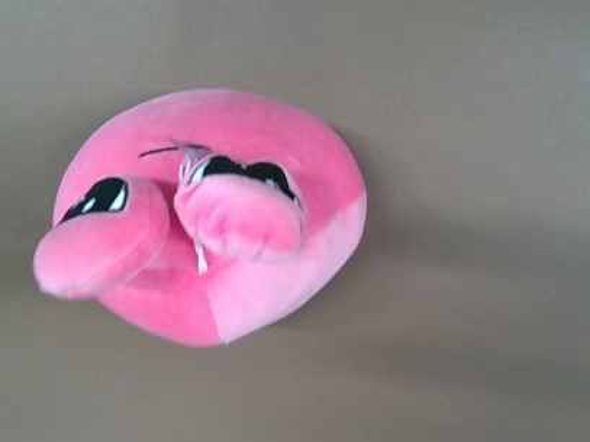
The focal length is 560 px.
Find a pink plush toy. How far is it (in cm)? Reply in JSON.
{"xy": [208, 213], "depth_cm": 22.1}
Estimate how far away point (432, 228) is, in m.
0.413
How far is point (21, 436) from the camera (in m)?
0.481
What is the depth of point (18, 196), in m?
0.407
